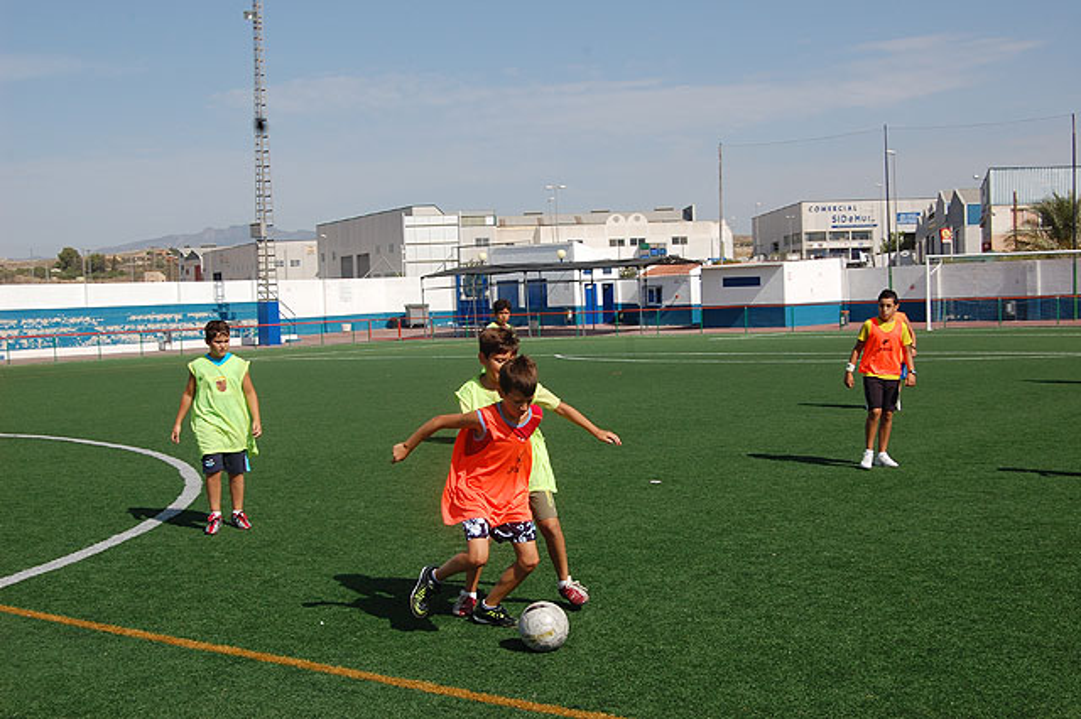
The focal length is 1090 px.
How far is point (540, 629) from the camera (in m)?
5.82
